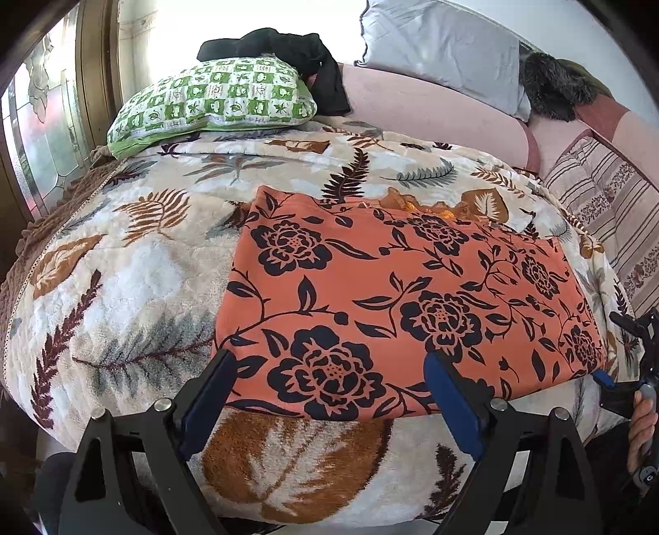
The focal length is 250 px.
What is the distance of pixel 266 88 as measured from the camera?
40.2 centimetres

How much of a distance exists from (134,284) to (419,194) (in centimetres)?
42.9

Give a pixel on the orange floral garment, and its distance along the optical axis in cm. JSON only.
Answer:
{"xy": [391, 296], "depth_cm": 20.4}

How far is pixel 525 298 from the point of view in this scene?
0.223 metres

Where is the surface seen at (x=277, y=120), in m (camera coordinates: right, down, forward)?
(-0.110, -0.351, 0.455)

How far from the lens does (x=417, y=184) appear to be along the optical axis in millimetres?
419

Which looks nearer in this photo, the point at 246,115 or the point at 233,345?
the point at 233,345

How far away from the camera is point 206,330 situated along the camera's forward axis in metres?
0.190

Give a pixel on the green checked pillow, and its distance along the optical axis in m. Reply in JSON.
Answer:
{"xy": [214, 103], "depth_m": 0.387}

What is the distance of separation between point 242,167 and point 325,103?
31.8cm

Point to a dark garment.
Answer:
(288, 54)

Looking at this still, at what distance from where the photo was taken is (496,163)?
56.9 cm

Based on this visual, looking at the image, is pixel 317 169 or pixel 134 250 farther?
pixel 317 169

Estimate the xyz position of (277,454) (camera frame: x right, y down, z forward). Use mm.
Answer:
(-36, 119, 144)

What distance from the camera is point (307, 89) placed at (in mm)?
535

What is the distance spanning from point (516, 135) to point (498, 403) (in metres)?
0.893

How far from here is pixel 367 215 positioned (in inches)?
11.27

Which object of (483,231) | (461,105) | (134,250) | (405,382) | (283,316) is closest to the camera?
(405,382)

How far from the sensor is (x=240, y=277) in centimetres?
19.8

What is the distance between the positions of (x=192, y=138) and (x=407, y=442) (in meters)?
0.662
